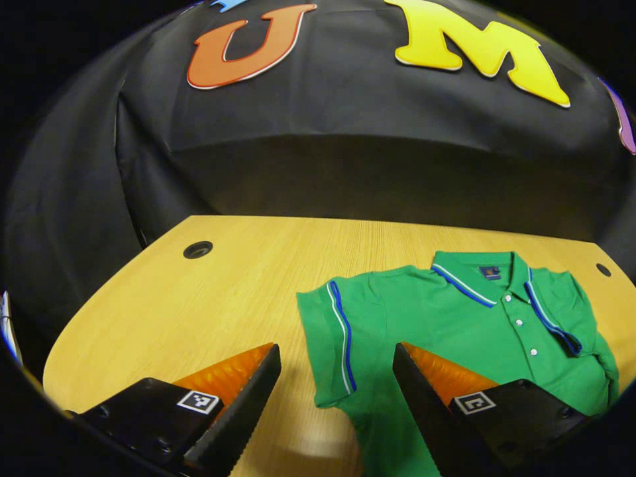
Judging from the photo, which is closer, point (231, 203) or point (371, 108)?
point (371, 108)

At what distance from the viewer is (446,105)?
0.667 ft

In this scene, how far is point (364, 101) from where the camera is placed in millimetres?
234

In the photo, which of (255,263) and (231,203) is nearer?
(255,263)

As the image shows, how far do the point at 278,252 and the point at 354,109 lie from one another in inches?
10.25

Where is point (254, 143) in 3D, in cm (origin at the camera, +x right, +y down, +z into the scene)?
(-10.8, -17.6, 30.7)

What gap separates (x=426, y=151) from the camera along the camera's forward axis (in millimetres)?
262

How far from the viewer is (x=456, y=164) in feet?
0.85

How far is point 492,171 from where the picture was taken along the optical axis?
0.24 m

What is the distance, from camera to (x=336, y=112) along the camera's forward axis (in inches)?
9.93

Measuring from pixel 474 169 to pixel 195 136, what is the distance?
0.49m

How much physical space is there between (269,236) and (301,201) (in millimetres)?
89

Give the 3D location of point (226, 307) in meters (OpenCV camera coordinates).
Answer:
(-0.110, 0.091, 0.221)

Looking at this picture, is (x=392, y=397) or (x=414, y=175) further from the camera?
(x=414, y=175)

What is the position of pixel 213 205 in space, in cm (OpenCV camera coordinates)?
(-22.5, -8.0, 41.0)

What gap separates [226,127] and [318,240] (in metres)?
0.27

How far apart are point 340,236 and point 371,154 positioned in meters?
0.15

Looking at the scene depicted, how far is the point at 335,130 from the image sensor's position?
0.27 meters

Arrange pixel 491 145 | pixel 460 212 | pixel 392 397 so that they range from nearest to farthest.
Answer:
pixel 392 397 < pixel 491 145 < pixel 460 212

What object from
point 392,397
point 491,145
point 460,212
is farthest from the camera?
point 460,212

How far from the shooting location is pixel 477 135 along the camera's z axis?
21.5 centimetres

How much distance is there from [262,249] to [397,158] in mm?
259

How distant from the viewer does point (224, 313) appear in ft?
0.70
